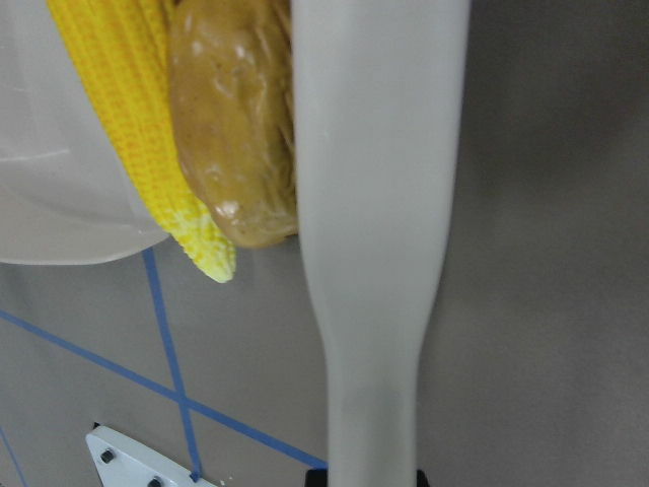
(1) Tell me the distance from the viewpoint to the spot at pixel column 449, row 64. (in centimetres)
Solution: 9.4 cm
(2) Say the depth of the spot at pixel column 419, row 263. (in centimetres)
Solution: 10.4 cm
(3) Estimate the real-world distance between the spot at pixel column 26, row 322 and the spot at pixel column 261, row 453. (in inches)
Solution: 10.6 in
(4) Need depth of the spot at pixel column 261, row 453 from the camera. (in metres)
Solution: 0.314 m
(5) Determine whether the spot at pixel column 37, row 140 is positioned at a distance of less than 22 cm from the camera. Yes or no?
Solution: No
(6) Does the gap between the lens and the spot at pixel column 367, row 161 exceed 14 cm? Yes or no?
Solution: No
